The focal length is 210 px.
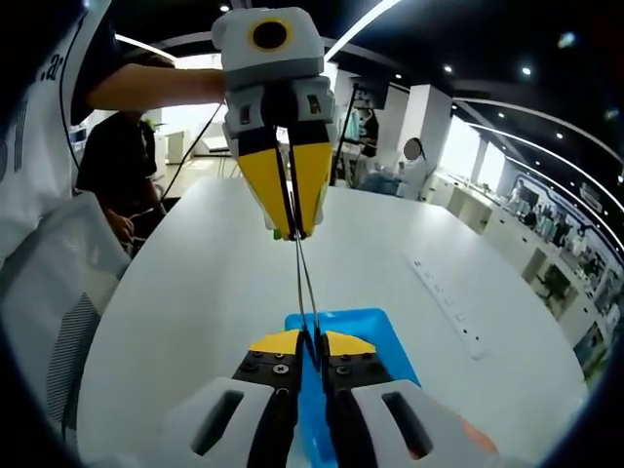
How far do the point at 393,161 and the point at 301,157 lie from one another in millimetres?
3838

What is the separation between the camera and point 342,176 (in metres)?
2.325

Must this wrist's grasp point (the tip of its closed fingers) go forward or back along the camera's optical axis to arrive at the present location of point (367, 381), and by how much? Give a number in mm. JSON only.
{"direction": "back", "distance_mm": 67}

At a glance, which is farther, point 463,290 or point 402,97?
point 402,97

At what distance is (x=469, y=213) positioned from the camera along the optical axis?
225.0cm

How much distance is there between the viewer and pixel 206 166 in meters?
3.100

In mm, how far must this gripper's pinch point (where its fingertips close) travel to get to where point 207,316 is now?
186

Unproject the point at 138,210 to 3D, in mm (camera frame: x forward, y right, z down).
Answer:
(676, -794, -126)

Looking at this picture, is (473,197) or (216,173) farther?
(216,173)

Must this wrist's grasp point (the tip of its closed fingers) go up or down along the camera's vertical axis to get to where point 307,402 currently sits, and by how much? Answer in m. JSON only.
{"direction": "down", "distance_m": 0.108}

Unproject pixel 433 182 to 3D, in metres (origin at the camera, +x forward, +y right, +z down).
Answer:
(2.919, 1.978, -0.913)

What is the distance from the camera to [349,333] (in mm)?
245

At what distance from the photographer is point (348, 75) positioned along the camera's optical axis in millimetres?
3175

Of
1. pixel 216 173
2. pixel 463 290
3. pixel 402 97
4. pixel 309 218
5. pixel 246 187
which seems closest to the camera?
pixel 309 218

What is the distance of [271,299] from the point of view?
28.4 centimetres

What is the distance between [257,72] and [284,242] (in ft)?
1.083

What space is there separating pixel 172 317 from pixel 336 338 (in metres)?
0.239

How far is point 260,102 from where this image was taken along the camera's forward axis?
11.6cm

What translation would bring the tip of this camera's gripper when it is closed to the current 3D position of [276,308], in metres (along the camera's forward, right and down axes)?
(0.147, -0.057, 0.037)

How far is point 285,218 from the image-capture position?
0.092m

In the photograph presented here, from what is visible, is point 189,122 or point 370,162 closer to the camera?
point 370,162

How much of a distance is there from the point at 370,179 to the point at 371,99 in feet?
3.265

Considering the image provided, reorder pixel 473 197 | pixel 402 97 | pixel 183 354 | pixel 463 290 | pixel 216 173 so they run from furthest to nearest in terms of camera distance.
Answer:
pixel 402 97 > pixel 216 173 > pixel 473 197 > pixel 463 290 > pixel 183 354

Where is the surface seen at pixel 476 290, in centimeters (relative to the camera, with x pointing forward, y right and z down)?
(38.0, 40.1, 12.9)

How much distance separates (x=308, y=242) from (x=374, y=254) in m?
0.147

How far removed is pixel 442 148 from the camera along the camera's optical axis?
3255 millimetres
